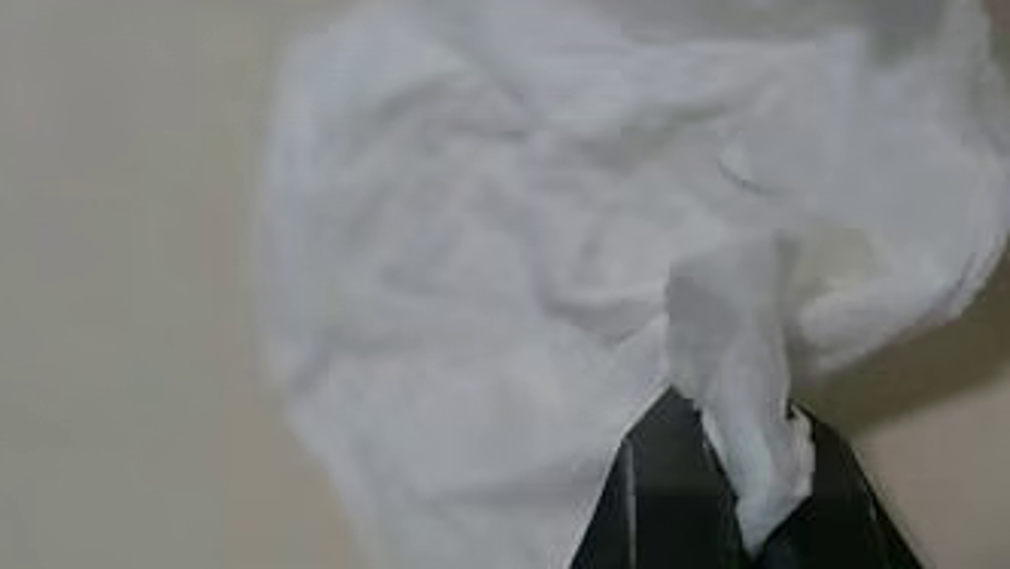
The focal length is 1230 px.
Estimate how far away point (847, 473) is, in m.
0.083
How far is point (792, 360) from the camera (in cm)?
10.4
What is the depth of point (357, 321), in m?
0.125
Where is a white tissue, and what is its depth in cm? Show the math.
Location: (698, 153)
Opposite edges: (299, 427), (988, 27)
Apparent size = √((988 − 299)² + (427 − 27)²) = 797 px
Real size ≈ 7.7 cm
Depth = focal length × real size ÷ apparent size = 1230 × 7.7 ÷ 797 = 11.9 cm
